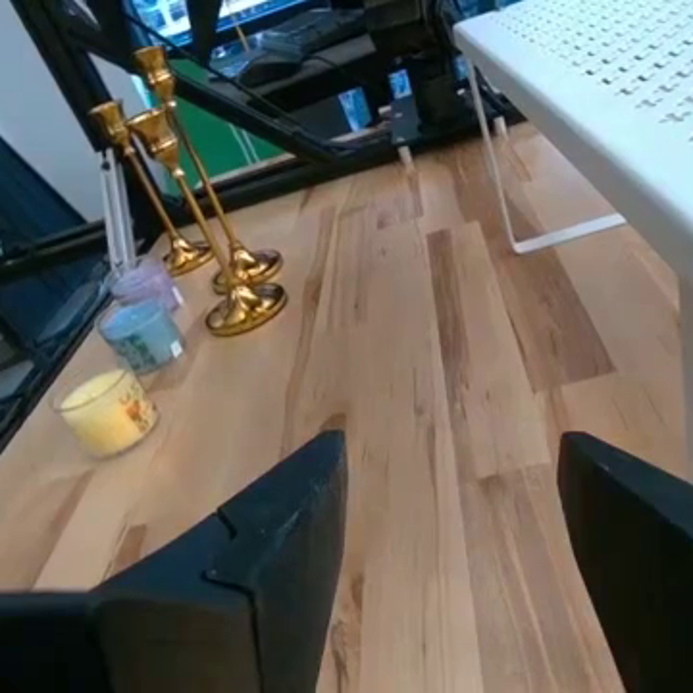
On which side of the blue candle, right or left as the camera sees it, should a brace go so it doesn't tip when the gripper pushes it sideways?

left

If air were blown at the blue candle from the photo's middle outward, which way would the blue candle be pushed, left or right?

left

